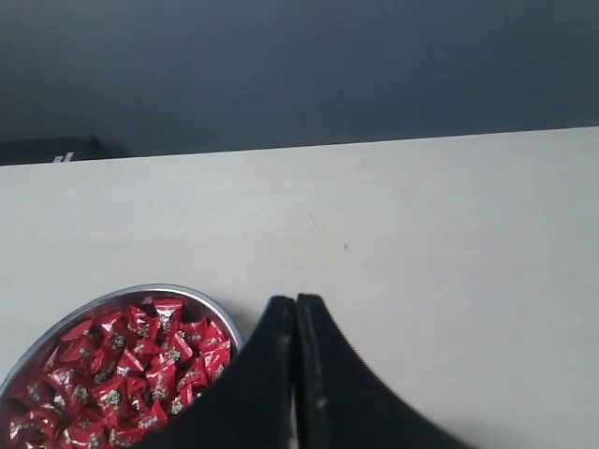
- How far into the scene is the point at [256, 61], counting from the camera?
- About 80 centimeters from the camera.
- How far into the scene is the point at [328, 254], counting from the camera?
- About 51 centimeters from the camera.
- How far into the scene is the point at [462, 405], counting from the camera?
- About 38 centimeters from the camera.
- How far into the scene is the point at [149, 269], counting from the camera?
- About 54 centimeters from the camera.
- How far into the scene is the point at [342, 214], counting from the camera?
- About 55 centimeters from the camera.
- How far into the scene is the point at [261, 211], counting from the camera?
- About 57 centimeters from the camera.
